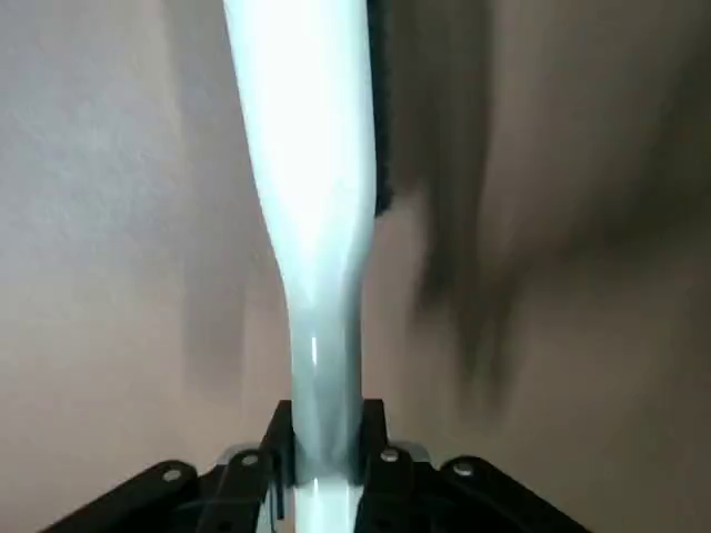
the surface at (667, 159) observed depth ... 7.5 inches.
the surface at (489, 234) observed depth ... 8.1 inches.
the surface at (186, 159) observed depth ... 7.7 inches.
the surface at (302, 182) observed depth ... 4.8 inches.
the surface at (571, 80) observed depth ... 7.0 inches.
